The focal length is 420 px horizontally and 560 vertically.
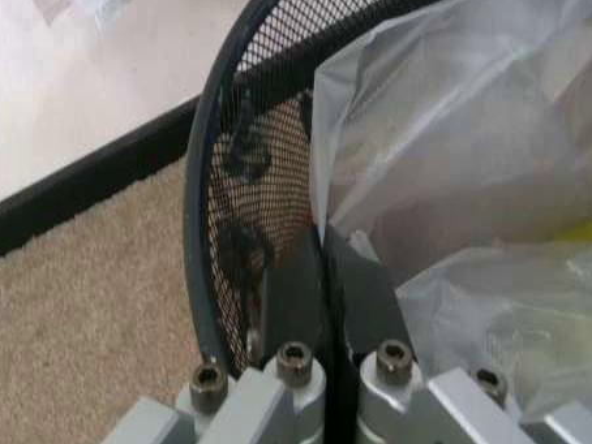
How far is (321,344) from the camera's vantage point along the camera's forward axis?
0.096 m

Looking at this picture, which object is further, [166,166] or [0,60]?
[166,166]

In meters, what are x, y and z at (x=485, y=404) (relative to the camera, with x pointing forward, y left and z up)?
(0.073, -0.033, -0.024)

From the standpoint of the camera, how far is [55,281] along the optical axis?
432 mm

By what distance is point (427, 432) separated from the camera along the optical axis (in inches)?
3.06

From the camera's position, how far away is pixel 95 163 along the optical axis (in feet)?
1.436

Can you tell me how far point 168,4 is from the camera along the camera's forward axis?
0.383 metres

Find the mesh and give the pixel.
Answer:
(257,103)

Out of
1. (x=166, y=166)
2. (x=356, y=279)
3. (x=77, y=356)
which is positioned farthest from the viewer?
(x=166, y=166)

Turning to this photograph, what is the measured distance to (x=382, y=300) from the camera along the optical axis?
10.7cm

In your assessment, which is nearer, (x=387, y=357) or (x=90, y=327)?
(x=387, y=357)

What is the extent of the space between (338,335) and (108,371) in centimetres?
35.8

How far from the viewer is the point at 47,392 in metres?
0.386

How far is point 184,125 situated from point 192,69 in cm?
5.1

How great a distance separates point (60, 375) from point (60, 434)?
43 mm

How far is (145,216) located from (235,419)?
420 millimetres

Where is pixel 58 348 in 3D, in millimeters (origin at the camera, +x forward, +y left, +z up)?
(404, 234, -93)

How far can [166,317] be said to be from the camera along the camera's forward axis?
1.353 feet
